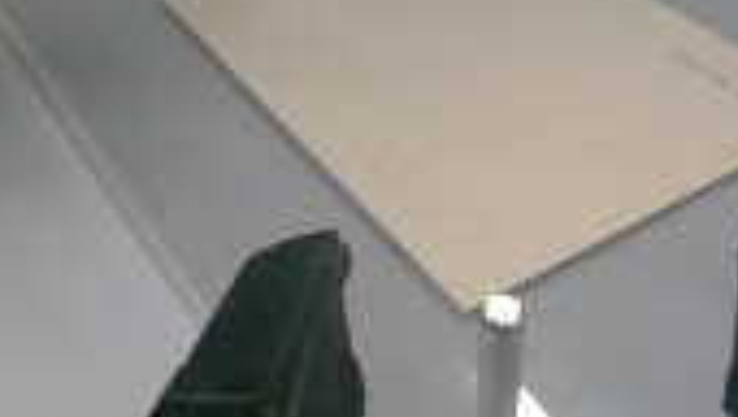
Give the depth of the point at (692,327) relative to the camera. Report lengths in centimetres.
20.4 cm
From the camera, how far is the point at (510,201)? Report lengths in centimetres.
24.1 cm
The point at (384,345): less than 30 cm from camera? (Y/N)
Y
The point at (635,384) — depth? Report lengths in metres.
0.194 m
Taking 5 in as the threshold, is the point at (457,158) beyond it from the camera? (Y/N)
Y
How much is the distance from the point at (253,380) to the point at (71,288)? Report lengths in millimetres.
169 mm
